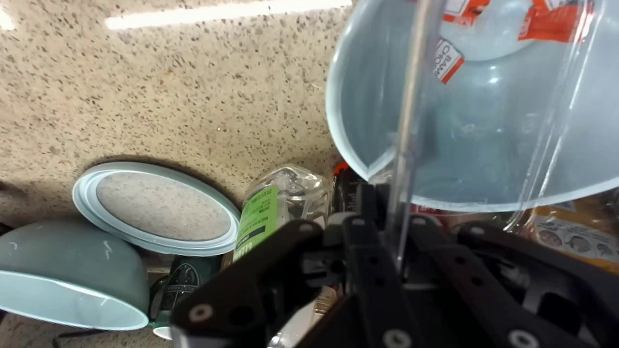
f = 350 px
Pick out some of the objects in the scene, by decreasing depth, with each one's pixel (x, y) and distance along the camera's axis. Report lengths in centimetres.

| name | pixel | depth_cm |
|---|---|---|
| dark green mug | [187, 274] | 48.4 |
| light blue oval lid | [159, 209] | 42.0 |
| light blue bowl | [76, 273] | 37.8 |
| clear plastic bottle | [287, 193] | 31.7 |
| orange plastic food package | [582, 229] | 29.3 |
| orange plastic food package | [560, 23] | 19.5 |

